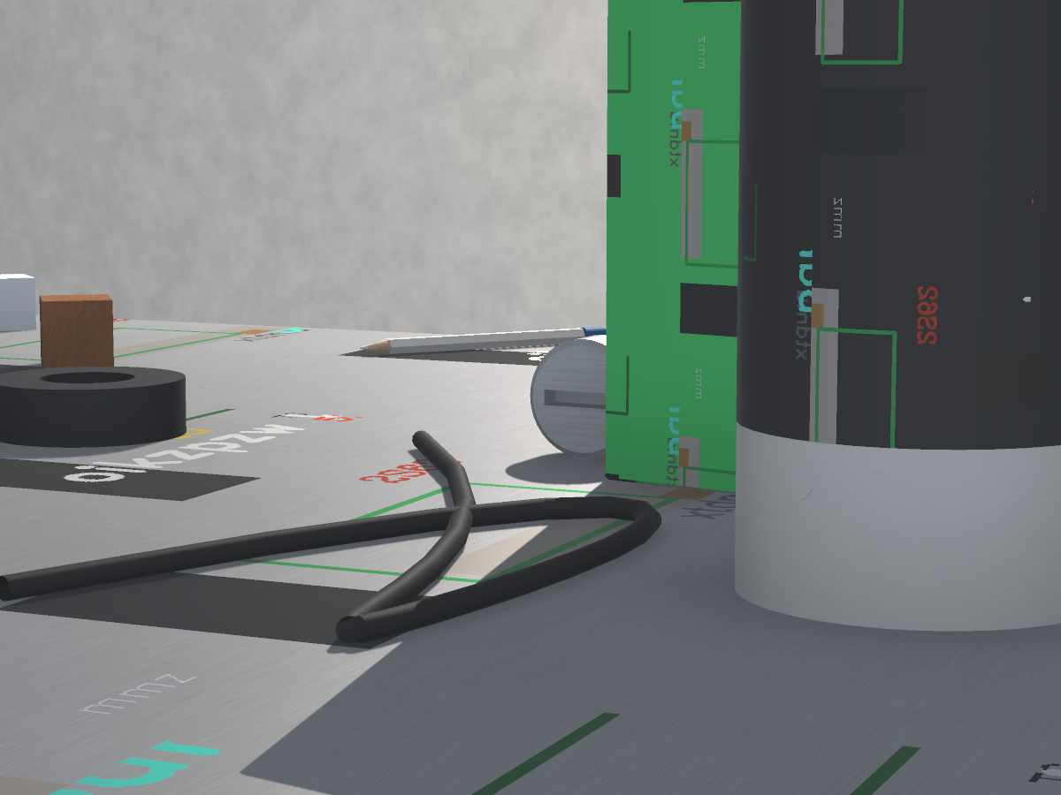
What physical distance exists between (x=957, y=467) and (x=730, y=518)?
149 millimetres

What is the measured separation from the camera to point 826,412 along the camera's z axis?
0.542m

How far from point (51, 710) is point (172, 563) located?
0.130 meters

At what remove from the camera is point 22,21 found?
4506 millimetres

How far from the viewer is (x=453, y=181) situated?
3.968m

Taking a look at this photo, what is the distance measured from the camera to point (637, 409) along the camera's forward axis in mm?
731

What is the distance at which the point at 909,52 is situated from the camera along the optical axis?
1.719ft

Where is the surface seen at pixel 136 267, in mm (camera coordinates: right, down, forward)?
(-702, -232, 4402)

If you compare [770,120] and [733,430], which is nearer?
[770,120]

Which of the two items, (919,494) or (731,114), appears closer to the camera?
(919,494)

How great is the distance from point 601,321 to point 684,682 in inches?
131.51

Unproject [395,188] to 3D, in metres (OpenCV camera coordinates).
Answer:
(-0.220, -0.342, 4.039)

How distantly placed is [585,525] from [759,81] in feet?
0.524

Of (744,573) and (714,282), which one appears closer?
(744,573)

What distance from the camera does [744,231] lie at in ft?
1.847

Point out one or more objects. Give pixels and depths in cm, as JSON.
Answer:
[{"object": "cube", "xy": [76, 330], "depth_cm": 101.4}]

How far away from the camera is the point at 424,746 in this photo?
445 millimetres

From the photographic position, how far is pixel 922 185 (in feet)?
1.728
